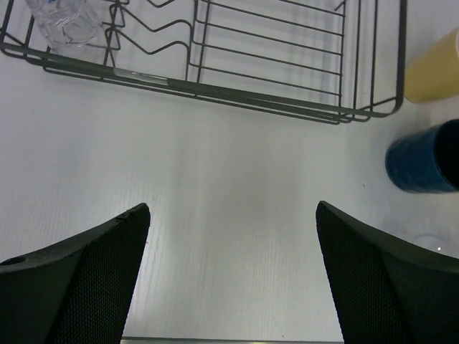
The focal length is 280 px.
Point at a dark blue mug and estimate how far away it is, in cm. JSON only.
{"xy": [423, 159], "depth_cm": 33.6}
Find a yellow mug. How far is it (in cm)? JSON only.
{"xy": [432, 74], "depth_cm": 36.4}
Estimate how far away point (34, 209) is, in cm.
31.1
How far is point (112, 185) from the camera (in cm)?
32.9
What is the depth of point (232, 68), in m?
0.373
